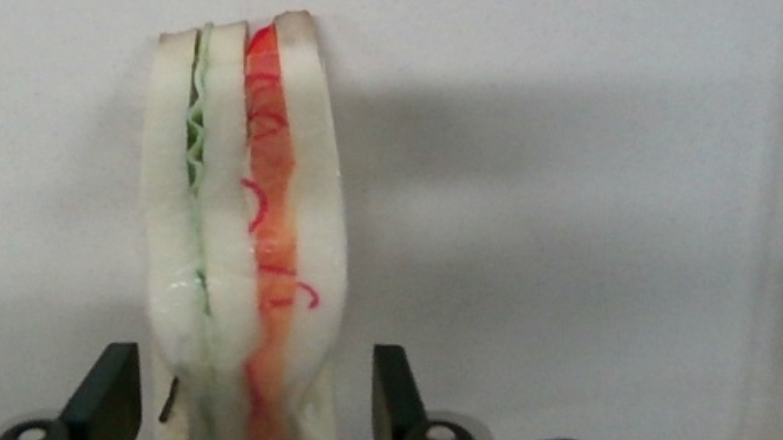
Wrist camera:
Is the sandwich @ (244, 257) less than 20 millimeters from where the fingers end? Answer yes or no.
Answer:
No
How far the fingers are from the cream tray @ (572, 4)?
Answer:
Approximately 0.143 meters.
